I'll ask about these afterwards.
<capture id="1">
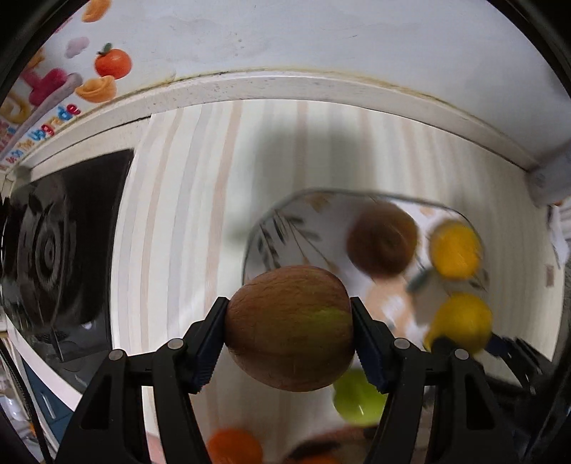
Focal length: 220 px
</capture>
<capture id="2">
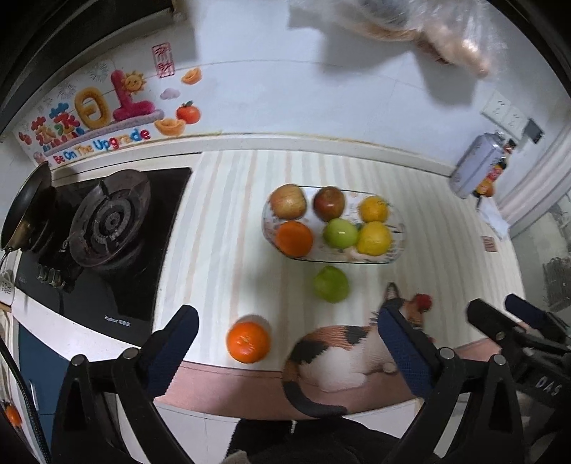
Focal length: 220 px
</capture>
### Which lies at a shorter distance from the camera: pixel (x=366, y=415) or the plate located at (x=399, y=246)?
The plate located at (x=399, y=246)

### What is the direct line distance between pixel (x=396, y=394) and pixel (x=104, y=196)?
75.5 cm

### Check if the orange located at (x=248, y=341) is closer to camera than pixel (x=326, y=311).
Yes

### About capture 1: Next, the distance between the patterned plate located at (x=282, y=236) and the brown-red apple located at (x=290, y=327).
12.7 cm

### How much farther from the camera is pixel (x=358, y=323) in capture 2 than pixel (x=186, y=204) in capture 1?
12.0 cm

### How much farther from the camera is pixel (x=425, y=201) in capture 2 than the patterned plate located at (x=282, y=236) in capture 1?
27.4 cm

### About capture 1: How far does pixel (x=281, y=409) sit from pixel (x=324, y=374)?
16.7 cm

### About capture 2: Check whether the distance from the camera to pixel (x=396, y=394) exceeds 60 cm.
No

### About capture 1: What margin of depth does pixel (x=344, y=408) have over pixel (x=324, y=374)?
6.9 cm

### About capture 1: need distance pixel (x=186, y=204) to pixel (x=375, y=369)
22.9 cm

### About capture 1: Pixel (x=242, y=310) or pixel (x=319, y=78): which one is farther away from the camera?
Pixel (x=319, y=78)

